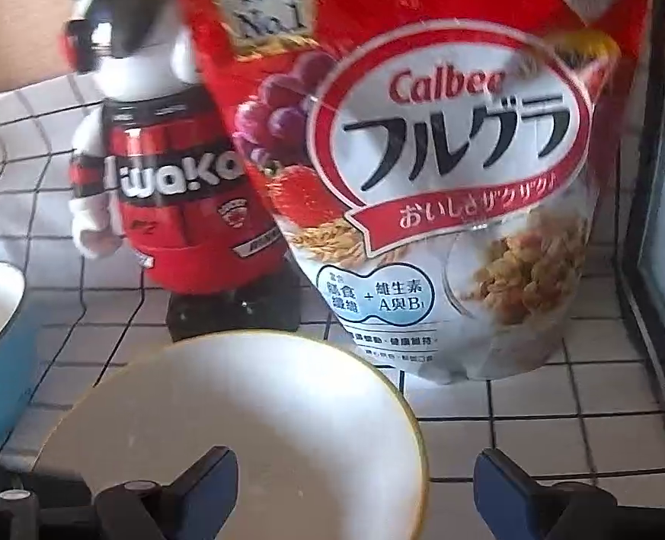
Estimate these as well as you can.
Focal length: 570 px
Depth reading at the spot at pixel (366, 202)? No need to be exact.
About 25cm.
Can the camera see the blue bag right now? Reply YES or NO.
NO.
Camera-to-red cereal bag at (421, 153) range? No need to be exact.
About 25cm.
